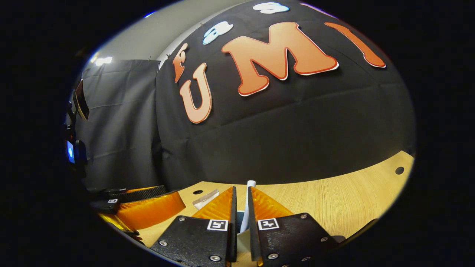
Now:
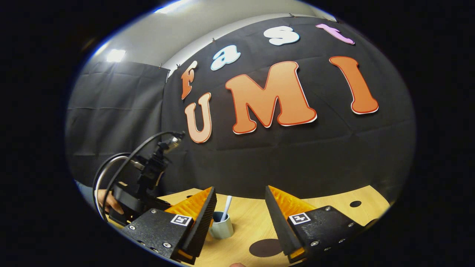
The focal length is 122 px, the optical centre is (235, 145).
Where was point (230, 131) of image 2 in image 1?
[236, 96]
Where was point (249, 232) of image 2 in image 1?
hidden
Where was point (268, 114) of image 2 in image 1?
[280, 65]
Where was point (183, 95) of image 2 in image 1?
[176, 77]
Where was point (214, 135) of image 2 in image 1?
[216, 107]
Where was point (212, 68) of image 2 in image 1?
[204, 43]
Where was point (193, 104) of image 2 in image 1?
[188, 81]
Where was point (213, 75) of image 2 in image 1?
[207, 47]
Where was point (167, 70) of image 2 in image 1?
[158, 61]
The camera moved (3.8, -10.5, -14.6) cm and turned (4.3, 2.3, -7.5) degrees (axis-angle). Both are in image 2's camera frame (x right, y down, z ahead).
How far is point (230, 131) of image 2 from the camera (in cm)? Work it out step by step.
Same point in image 1: (236, 96)
Lens distortion: too large to triangulate
Estimated depth ≈ 62.0 cm
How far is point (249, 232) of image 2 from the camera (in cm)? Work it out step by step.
Same point in image 1: hidden, so can't triangulate
Estimated depth ≈ 31.2 cm
